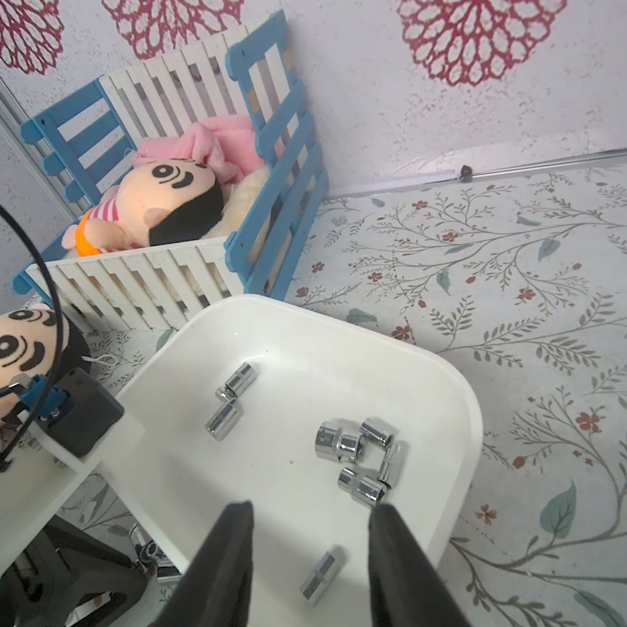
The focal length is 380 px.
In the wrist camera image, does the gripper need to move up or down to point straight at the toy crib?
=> up
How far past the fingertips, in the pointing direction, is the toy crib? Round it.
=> approx. 34cm
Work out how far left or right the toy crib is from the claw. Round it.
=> 7cm to the left
